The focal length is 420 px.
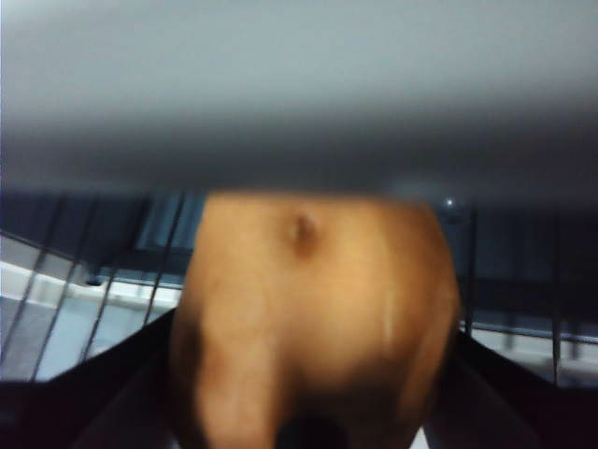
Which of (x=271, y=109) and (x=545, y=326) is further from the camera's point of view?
(x=545, y=326)

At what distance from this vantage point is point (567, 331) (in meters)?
0.153

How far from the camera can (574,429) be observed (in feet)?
0.191

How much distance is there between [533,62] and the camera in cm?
6.6

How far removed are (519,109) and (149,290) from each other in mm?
194

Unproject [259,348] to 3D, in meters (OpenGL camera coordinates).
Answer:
(-0.008, -0.022, -0.072)

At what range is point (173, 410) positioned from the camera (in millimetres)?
83

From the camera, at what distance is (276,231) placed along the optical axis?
0.250ft

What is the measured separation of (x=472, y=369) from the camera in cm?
8.7

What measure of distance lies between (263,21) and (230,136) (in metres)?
0.022

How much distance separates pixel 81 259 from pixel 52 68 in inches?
6.29

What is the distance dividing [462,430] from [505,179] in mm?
60

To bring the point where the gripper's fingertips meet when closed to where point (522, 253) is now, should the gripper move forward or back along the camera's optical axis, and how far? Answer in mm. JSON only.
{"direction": "forward", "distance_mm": 38}

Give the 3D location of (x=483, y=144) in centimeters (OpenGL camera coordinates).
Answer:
(3.2, 1.4, -7.8)

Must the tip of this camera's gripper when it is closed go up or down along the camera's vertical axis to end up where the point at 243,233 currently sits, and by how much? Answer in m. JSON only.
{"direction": "up", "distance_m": 0.024}

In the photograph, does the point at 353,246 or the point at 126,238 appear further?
the point at 126,238

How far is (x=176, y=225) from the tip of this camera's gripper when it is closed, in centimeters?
11.6

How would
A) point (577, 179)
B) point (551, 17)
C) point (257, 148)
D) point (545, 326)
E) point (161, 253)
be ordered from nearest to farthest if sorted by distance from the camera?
point (551, 17) → point (257, 148) → point (577, 179) → point (545, 326) → point (161, 253)

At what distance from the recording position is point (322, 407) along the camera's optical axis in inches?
2.84

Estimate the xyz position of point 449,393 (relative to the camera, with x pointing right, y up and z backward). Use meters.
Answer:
(0.032, -0.038, -0.094)

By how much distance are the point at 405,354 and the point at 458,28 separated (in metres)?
0.054

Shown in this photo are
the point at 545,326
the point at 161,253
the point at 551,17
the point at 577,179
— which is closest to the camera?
the point at 551,17

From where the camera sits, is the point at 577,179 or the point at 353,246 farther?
the point at 577,179

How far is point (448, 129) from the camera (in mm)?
75

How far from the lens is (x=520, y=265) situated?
0.170m

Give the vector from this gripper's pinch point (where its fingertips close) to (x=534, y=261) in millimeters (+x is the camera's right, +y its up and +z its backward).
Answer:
(91, 11, -35)

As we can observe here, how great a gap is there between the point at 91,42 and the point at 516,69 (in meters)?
0.072
